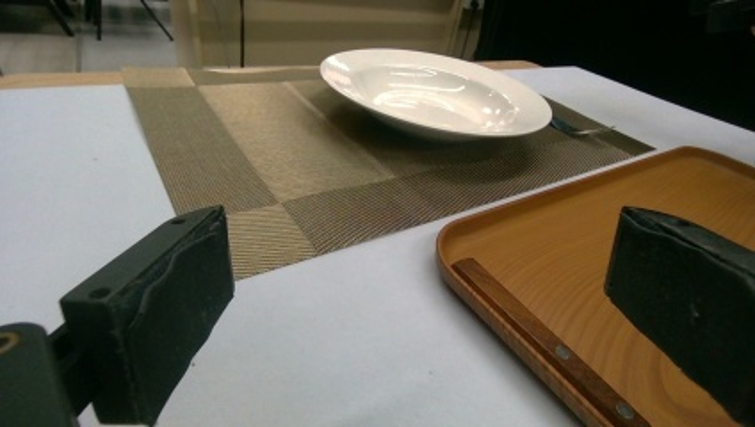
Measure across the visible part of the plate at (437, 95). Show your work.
Physical size ≈ 20.0 cm
Edge pixels: (321, 70), (547, 122)
Size in pixels = sqrt((547 - 321)^2 + (122 - 70)^2) = 232 px
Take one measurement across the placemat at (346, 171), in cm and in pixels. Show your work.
Physical size ≈ 34.0 cm
Edge pixels: (160, 174), (589, 169)
Size in pixels = sqrt((589 - 160)^2 + (174 - 169)^2) = 429 px
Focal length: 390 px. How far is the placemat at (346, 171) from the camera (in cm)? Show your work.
Depth = focal length * physical size / size in pixels = 390 * 34.0 / 429 = 30.9 cm
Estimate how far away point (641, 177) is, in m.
0.338
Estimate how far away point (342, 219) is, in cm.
23.1
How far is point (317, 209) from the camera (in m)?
0.236
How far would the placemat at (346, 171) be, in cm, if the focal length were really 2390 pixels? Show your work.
Depth = focal length * physical size / size in pixels = 2390 * 34.0 / 429 = 189.4 cm
